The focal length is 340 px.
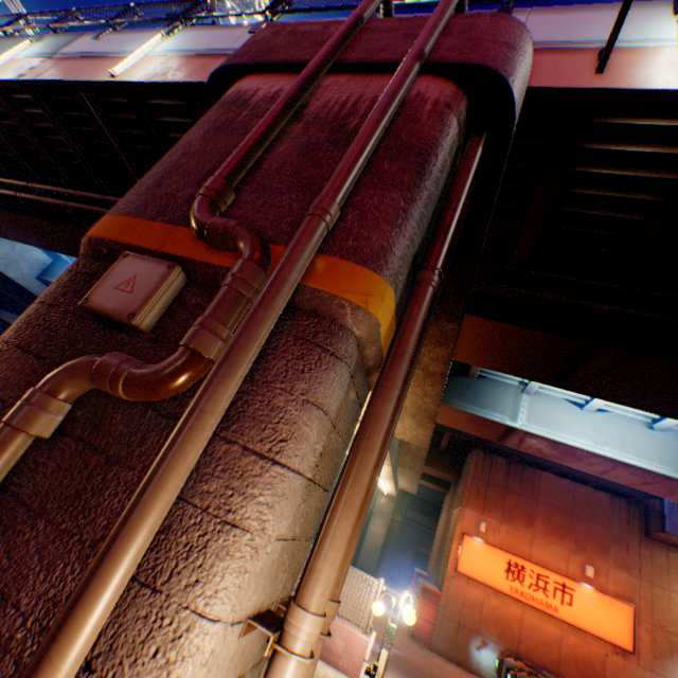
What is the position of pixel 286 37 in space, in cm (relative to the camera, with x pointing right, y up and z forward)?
(-75, 431, 484)

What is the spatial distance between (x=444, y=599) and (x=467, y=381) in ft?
34.2

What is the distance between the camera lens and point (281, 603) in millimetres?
2381

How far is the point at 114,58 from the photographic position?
8.12 meters

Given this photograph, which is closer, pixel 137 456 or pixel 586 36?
pixel 137 456

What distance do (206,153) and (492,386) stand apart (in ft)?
36.1

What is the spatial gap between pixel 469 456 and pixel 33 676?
19.5 m

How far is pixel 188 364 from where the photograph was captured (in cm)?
204

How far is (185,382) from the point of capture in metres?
2.06

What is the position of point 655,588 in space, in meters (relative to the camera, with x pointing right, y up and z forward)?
(13.08, -10.32, 14.02)

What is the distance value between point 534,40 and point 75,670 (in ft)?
27.1

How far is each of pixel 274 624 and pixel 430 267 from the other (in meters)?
2.81

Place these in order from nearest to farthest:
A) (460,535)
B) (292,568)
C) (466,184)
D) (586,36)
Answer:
(292,568) < (466,184) < (586,36) < (460,535)

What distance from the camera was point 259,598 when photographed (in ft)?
6.63

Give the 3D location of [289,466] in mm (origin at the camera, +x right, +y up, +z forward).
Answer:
(-300, -777, 2062)

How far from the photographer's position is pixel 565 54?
196 inches

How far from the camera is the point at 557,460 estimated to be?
1181 cm

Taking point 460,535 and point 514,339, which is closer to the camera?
point 514,339

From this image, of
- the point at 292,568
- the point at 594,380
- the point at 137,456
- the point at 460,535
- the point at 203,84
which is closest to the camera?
the point at 137,456

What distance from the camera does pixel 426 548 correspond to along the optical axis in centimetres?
3672

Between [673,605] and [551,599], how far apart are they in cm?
462

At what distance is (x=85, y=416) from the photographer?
233cm

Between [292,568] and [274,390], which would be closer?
[274,390]
